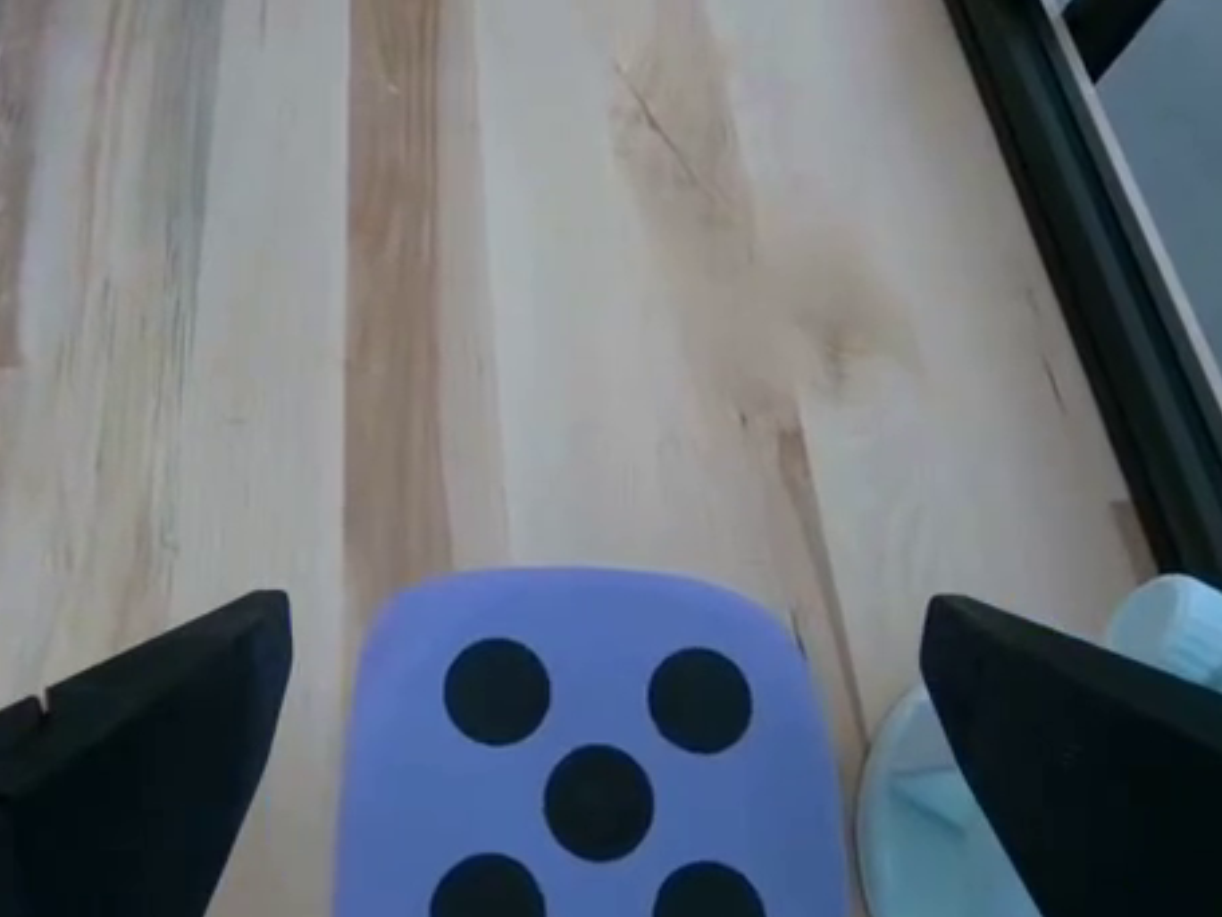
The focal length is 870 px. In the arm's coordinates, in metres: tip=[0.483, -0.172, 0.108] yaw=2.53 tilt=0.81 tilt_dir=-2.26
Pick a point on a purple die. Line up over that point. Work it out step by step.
Purple die: at (593, 770)
Where the gripper would land: (578, 687)
Gap right in the image ≈ 0.002 m
Gap up in the image ≈ -0.013 m
Image right, in the arm's axes = (cos(yaw), sin(yaw)) = (cos(2.53), sin(2.53)) = (-0.819, 0.574)
Image up, in the arm's axes = (-sin(yaw), cos(yaw)) = (-0.574, -0.819)
Move = gap right * image right + gap up * image up = 0.002 * (-0.819, 0.574) + (-0.013) * (-0.574, -0.819) = (0.006, 0.012) m
Target = tip + move = (0.483, -0.172) + (0.006, 0.012) = (0.489, -0.160) m
Distance to move = sqrt(0.006^2 + 0.012^2) = 0.013 m
Already lined up (within 0.02 m)? 0.013 < 0.02, so yes
